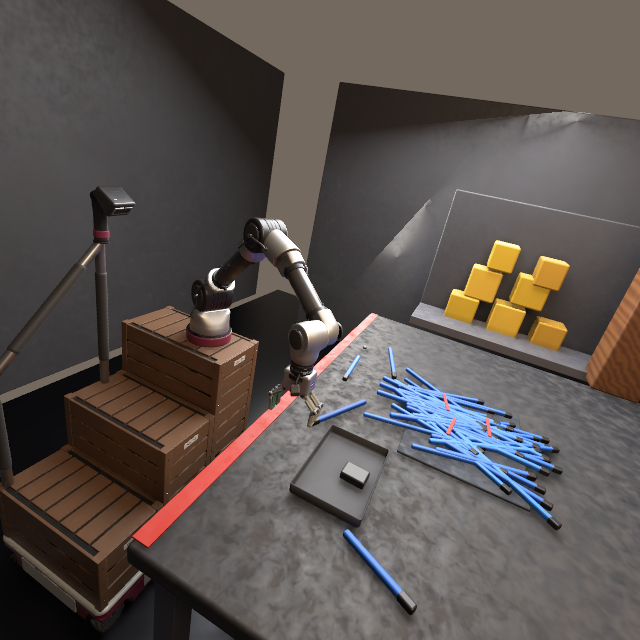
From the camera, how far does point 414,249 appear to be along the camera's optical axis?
3.18 m

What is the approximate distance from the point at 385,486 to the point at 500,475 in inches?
16.53

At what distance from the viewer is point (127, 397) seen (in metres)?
1.43

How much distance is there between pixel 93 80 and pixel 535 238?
2868 mm

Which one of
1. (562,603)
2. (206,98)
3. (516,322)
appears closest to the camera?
(562,603)

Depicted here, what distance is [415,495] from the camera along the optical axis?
113.7cm

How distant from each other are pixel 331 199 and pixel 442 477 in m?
2.70

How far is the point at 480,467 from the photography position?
4.168 feet

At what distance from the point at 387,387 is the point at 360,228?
2.03 metres

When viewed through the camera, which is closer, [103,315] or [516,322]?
[103,315]

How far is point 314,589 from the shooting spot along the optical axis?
32.64 inches

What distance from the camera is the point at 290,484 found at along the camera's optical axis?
1049 millimetres

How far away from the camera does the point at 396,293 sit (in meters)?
3.36

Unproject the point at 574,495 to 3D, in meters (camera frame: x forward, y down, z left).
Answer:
(1.273, 0.609, -0.883)

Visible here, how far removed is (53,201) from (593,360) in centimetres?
329.0

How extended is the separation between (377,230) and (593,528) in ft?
8.49

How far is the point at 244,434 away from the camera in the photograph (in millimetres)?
1226

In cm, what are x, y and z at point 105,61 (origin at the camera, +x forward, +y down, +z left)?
(209.8, -147.7, 122.6)

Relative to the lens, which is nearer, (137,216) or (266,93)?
(137,216)

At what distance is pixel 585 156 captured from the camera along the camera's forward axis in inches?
99.98

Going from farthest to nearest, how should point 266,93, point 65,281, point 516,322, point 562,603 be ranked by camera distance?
point 266,93 → point 516,322 → point 65,281 → point 562,603

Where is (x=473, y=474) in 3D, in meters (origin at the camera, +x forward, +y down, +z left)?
(1.251, 0.526, -0.523)

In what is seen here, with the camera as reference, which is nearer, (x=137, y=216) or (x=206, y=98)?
(x=137, y=216)
